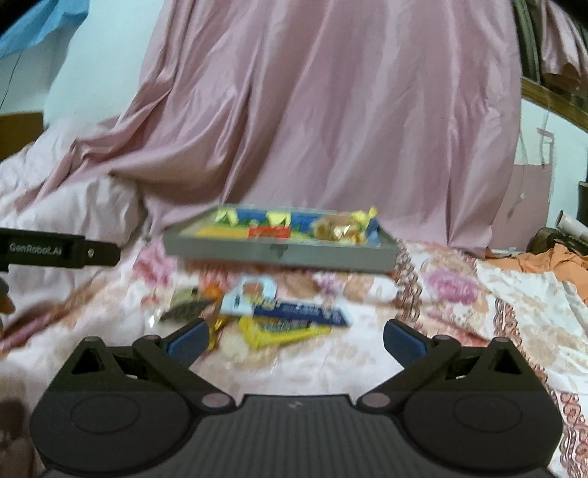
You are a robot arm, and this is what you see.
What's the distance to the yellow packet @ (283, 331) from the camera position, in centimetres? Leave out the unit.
31.9

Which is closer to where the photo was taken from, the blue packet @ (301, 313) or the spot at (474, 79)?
blue packet @ (301, 313)

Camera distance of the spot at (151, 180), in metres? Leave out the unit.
0.488

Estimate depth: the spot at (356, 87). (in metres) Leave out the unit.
0.554

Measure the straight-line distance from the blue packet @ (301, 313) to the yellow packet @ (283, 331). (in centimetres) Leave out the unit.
4.1

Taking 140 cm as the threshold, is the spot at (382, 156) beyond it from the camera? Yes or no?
No.

